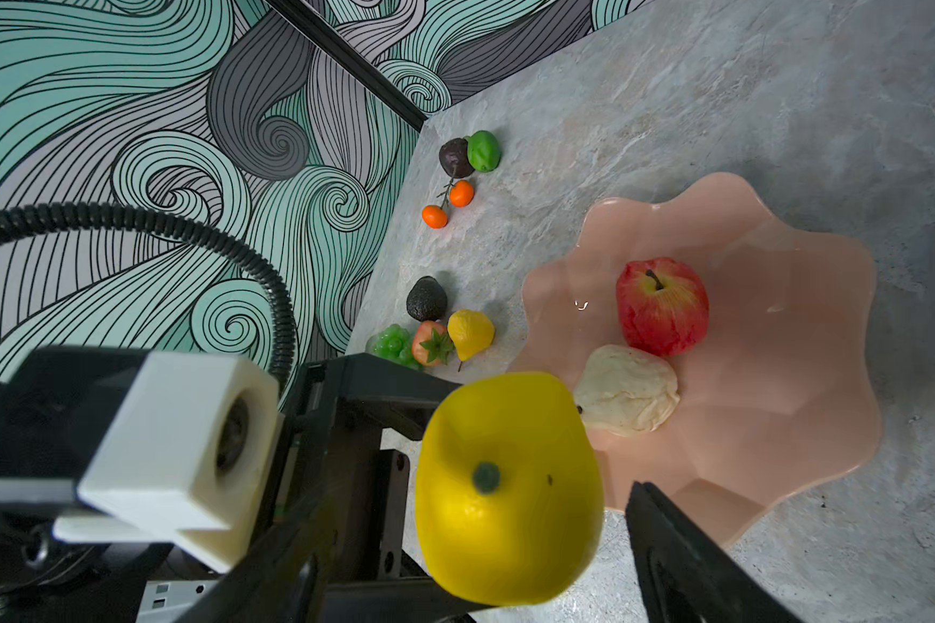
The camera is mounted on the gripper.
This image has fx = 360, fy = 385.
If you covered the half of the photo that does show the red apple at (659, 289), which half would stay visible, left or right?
left

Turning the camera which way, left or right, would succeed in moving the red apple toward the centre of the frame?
right

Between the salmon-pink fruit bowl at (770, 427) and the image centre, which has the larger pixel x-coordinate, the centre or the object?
the object

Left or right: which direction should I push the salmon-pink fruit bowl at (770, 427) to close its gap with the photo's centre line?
left

